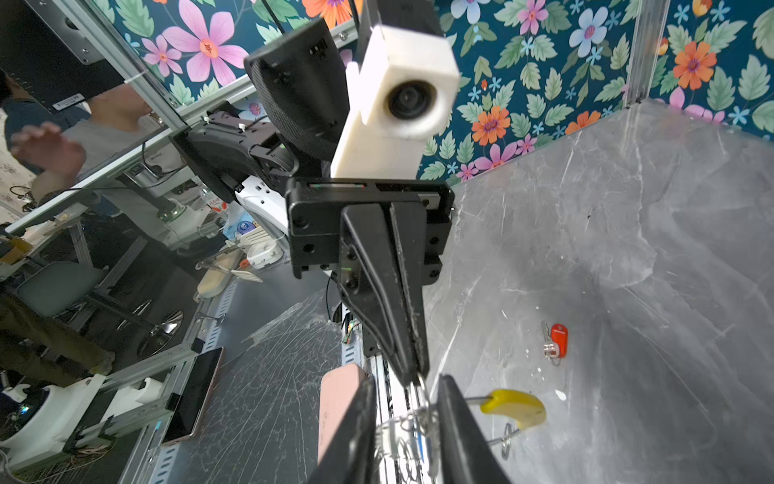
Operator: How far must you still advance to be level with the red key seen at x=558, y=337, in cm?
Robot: That'd be 22.5 centimetres.
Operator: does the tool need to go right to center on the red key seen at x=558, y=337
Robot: yes
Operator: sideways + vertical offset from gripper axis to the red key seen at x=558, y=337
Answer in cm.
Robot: The gripper should go 22.4 centimetres to the right and 21.7 centimetres down.
